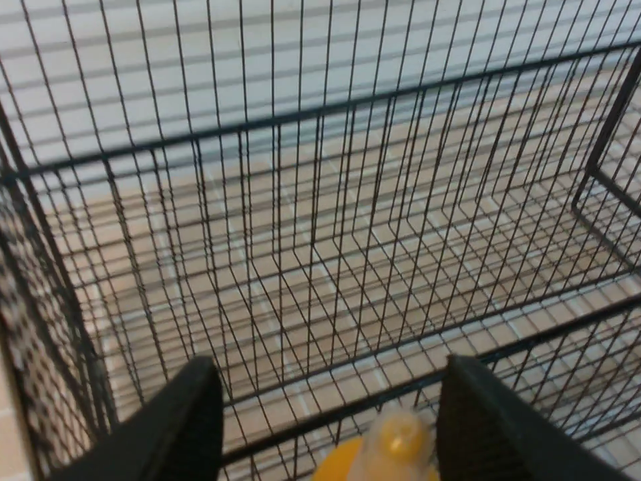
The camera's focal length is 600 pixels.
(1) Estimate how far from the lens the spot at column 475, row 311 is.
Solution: 0.412 m.
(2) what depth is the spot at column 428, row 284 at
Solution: 0.425 m.
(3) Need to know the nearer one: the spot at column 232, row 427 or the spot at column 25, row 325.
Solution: The spot at column 25, row 325.
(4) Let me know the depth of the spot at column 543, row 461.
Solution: 0.078 m.
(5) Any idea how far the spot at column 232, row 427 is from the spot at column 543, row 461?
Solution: 0.277 m.
